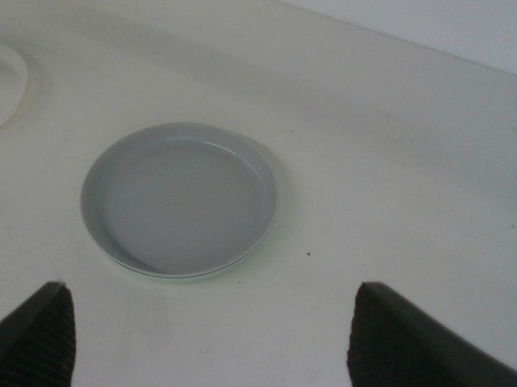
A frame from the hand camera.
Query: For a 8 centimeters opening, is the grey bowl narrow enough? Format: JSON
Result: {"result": false}
